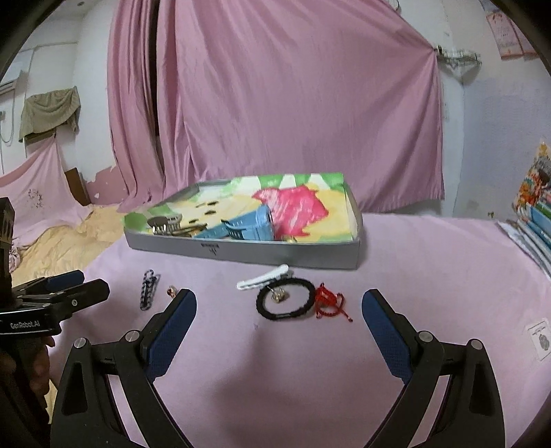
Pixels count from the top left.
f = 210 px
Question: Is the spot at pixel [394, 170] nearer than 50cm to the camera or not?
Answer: Nope.

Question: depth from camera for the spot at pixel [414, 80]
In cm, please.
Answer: Approx. 68.9cm.

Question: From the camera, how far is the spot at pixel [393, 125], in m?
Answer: Approx. 0.824m.

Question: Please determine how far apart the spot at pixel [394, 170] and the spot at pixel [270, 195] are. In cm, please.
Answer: Approx. 79.6cm.

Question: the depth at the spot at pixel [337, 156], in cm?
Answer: Approx. 95.5cm.

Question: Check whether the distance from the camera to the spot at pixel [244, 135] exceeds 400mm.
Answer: Yep.

